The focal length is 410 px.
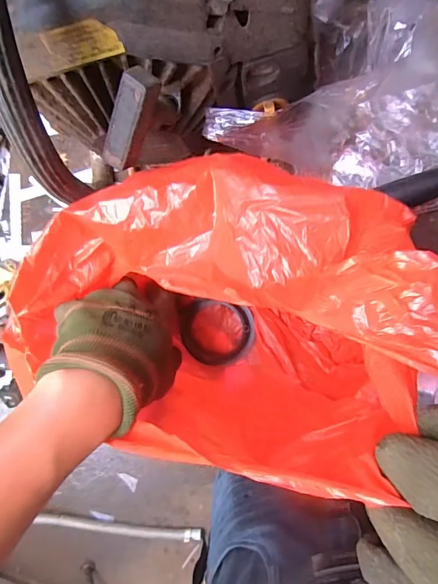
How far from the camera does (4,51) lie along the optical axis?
221 mm

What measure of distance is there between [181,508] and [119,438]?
1.188 metres

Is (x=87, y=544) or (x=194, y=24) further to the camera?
(x=87, y=544)

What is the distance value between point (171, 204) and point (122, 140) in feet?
0.191

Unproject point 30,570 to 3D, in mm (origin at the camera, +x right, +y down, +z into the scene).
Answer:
(-644, 952, 1401)

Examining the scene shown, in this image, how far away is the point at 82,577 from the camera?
1363 millimetres

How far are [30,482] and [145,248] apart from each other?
0.167 meters

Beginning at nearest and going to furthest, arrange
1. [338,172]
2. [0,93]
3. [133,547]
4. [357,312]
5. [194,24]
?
[357,312], [0,93], [194,24], [338,172], [133,547]

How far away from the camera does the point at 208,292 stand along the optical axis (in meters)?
0.263

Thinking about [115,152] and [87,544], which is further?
[87,544]

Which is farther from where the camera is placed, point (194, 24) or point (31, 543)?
point (31, 543)

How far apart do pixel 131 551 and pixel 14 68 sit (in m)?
1.455

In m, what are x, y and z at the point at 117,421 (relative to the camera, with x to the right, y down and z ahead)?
(-0.067, 0.085, 0.271)

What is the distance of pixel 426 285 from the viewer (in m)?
0.160

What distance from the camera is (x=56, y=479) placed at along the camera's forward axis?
249mm

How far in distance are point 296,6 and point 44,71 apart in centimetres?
18.1

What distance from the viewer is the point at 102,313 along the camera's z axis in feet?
1.027

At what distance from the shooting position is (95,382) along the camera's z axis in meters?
0.264

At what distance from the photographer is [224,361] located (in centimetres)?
43.2

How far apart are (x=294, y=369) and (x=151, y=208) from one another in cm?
21.3

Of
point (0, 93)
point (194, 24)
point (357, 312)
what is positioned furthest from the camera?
point (194, 24)

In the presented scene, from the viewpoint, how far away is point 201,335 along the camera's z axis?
433 millimetres

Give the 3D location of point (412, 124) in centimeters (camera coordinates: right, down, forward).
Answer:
(18.4, -16.0, 39.0)
